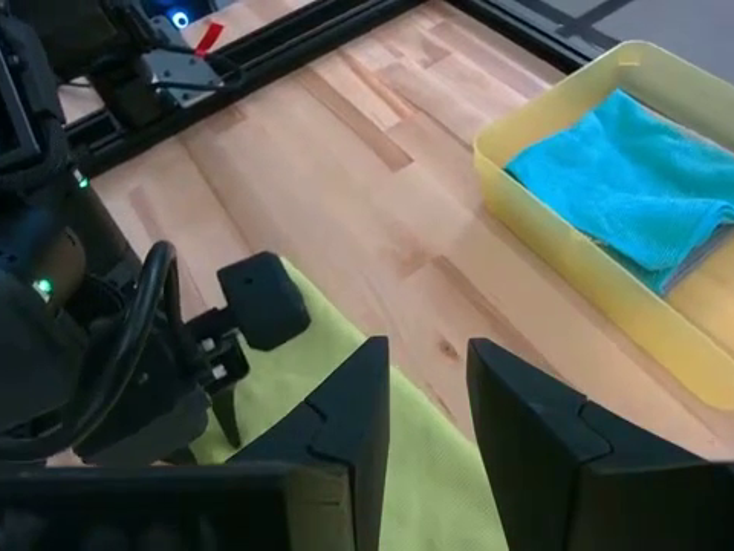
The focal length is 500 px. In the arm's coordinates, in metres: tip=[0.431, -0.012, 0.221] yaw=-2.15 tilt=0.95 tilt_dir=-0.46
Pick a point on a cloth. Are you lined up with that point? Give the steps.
Cloth: pixel (438, 502)
Where the gripper would land if lowered straight down: (473, 512)
Offset right in the picture: about -0.021 m
Offset up in the picture: about 0.005 m
Picture right, in the arm's axes = (cos(yaw), sin(yaw)) = (cos(-2.15), sin(-2.15)) = (-0.547, -0.837)
Picture up, in the arm's axes = (-sin(yaw), cos(yaw)) = (0.837, -0.547)
Move = offset right * picture right + offset up * picture up = -0.021 * (-0.547, -0.837) + 0.005 * (0.837, -0.547) = (0.016, 0.015) m
Goal = tip + move = (0.431, -0.012) + (0.016, 0.015) = (0.447, 0.003) m
Length of the move = sqrt(0.016^2 + 0.015^2) = 0.022 m
Lined up (within 0.02 m)? 0.022 >= 0.02, so no
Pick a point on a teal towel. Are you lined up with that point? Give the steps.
Teal towel: pixel (638, 182)
Where the gripper would land if lowered straight down: (473, 512)
Offset right in the picture: about 0.143 m
Offset up in the picture: about 0.223 m
Picture right, in the arm's axes = (cos(yaw), sin(yaw)) = (cos(-2.15), sin(-2.15)) = (-0.547, -0.837)
Picture up, in the arm's axes = (-sin(yaw), cos(yaw)) = (0.837, -0.547)
Move = offset right * picture right + offset up * picture up = 0.143 * (-0.547, -0.837) + 0.223 * (0.837, -0.547) = (0.108, -0.242) m
Goal = tip + move = (0.431, -0.012) + (0.108, -0.242) = (0.539, -0.254) m
Length of the move = sqrt(0.108^2 + (-0.242)^2) = 0.265 m
Lined up (within 0.02 m)? 0.265 >= 0.02, so no
